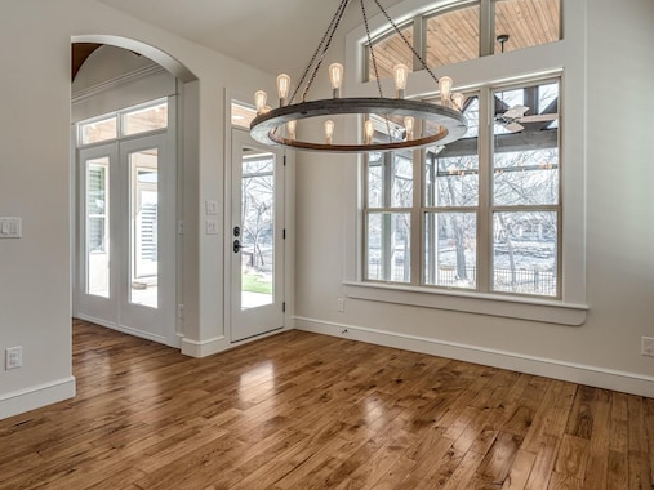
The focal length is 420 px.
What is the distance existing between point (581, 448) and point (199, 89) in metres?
3.82

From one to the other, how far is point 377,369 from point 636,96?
111 inches

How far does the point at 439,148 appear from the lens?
3.90 meters

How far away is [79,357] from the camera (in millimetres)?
3869

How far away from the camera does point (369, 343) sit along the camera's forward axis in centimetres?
431

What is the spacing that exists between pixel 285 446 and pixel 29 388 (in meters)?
1.74

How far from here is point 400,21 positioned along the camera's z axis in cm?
404

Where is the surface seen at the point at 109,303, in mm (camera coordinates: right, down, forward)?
(-2447, 650, 4862)

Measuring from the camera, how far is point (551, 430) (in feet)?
8.26

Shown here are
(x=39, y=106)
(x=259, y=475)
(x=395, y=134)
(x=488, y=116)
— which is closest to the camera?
(x=259, y=475)

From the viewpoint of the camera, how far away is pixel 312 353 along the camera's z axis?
3978 millimetres

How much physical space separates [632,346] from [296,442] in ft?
8.09

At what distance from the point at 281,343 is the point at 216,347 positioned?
66 centimetres

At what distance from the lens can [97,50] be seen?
4786 mm

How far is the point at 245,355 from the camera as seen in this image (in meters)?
3.94

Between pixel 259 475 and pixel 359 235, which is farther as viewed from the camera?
pixel 359 235

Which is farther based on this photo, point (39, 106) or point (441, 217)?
point (441, 217)

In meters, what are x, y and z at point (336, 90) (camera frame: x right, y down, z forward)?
(0.04, -0.72, 1.92)

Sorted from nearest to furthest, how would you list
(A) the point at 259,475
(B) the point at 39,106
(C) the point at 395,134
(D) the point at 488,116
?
1. (A) the point at 259,475
2. (B) the point at 39,106
3. (D) the point at 488,116
4. (C) the point at 395,134

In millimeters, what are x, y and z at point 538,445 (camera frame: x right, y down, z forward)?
(1161, 1094, 2348)

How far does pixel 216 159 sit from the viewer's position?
3922 mm

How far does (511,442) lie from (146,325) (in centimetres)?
358

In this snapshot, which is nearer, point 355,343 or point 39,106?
point 39,106
